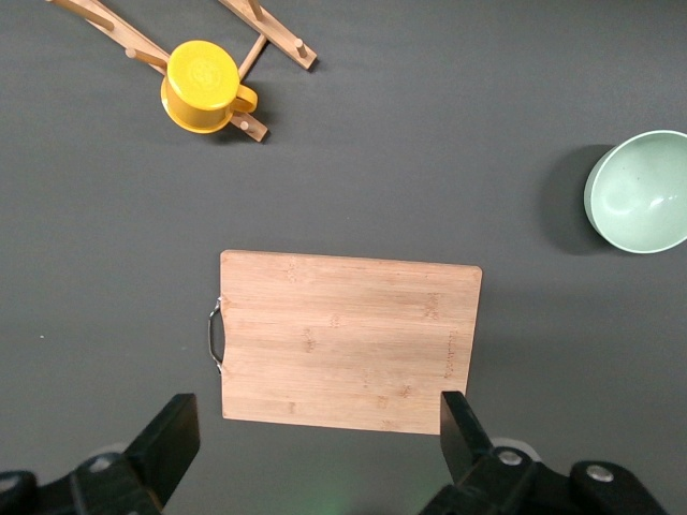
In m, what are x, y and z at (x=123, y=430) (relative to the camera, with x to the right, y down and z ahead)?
(-0.326, 0.247, 0.603)

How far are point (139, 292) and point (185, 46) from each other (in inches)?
12.68

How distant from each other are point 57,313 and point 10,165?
0.657ft

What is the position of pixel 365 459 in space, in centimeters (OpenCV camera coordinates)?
(2.7, 28.7, 60.1)

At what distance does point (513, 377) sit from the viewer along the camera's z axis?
22.29 inches

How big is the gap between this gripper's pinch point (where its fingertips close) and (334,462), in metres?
0.497

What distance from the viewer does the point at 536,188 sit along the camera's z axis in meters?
0.512

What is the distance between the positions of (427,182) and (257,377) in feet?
1.128

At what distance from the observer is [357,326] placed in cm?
54.6

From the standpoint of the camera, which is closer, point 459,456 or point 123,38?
point 459,456

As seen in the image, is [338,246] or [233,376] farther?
[233,376]

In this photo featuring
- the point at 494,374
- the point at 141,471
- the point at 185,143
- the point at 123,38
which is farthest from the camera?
the point at 494,374

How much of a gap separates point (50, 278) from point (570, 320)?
0.696 metres

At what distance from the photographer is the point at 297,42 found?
437 millimetres

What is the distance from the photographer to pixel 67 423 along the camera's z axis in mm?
603

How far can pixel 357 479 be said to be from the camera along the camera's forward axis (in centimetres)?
60.9

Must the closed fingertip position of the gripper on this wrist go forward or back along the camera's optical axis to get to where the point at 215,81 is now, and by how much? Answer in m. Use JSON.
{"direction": "forward", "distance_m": 0.236}

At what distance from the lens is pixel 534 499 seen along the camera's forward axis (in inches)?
3.82

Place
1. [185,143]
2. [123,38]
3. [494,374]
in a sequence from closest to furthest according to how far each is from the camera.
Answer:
1. [123,38]
2. [185,143]
3. [494,374]

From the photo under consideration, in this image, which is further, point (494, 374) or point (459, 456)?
point (494, 374)

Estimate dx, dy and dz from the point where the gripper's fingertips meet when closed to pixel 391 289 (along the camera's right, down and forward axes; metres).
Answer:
(0.067, -0.028, 0.368)

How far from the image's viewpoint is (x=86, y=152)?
518 millimetres

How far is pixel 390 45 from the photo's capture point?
18.98 inches

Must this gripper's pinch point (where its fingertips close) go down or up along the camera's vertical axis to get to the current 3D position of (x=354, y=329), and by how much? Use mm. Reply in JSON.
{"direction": "down", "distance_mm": 27}

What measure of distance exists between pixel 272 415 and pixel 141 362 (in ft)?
0.649

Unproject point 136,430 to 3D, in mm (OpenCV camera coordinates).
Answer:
(-307, 247, 603)

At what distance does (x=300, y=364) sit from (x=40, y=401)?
387mm
